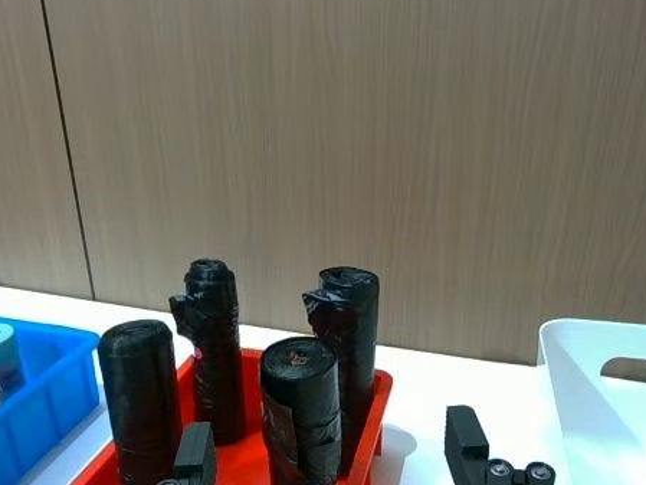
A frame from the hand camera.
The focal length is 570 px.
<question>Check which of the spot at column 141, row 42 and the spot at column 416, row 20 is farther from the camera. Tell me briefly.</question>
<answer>The spot at column 141, row 42, by depth.</answer>
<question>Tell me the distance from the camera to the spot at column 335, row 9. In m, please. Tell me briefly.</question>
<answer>Depth: 0.544 m.</answer>
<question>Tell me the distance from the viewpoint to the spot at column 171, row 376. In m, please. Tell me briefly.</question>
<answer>Around 0.354 m.</answer>
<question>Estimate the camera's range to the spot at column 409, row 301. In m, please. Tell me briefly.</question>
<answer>0.626 m or so.</answer>
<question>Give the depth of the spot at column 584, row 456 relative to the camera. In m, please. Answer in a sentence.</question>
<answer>I'd say 0.467 m.</answer>
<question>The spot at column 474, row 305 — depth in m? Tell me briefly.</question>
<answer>Looks like 0.605 m.</answer>
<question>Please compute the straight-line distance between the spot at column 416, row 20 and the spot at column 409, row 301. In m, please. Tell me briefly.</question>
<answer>approx 0.288 m</answer>
